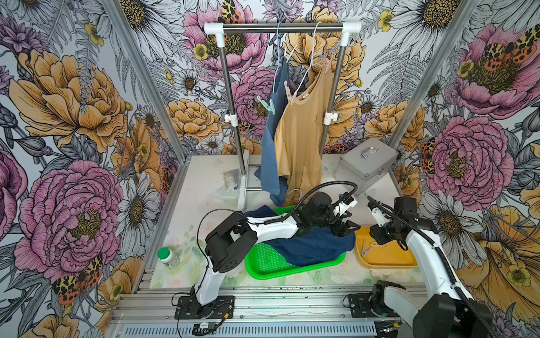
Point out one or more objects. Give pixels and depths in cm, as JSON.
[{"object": "teal plastic clothespin", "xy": [270, 107], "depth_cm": 63.0}]
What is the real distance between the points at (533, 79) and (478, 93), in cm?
14.9
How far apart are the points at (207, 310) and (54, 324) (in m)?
0.374
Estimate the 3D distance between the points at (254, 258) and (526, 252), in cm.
82.3
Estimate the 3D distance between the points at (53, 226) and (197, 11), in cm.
79.4
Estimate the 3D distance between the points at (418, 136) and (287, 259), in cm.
82.7
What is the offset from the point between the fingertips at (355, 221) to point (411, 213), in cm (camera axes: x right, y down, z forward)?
11.3, -5.6, -14.8
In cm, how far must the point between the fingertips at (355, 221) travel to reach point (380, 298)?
25.0
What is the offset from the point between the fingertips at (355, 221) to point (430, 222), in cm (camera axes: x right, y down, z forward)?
12.1, -4.5, -21.5
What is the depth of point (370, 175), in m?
0.958
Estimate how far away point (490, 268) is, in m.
0.675
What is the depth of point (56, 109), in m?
0.550
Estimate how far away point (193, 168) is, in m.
1.206
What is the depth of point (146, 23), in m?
0.779
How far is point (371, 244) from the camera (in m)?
0.890
